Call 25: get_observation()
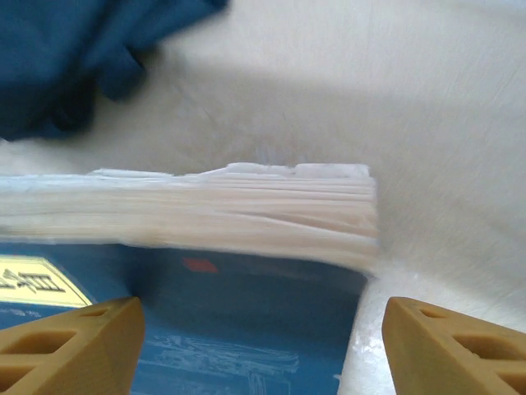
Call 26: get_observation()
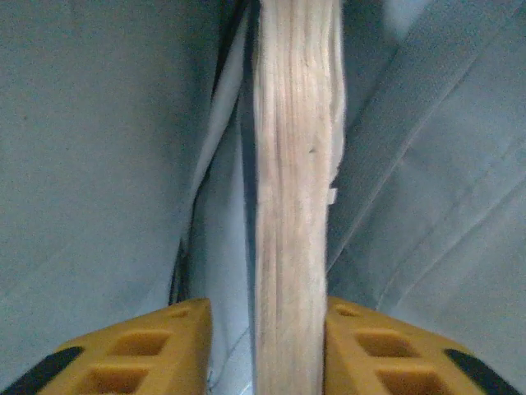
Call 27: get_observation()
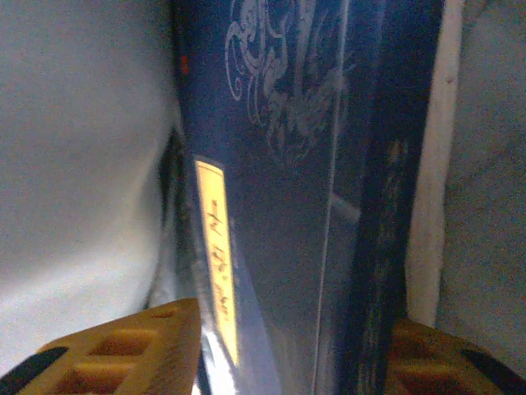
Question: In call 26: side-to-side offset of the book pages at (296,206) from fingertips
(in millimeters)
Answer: right: 6

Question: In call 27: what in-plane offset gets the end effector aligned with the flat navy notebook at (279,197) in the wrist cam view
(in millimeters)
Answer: right: 4, up: 34

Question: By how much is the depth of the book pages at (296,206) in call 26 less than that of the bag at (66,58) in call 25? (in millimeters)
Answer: 78

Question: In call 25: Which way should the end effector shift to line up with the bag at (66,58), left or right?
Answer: left

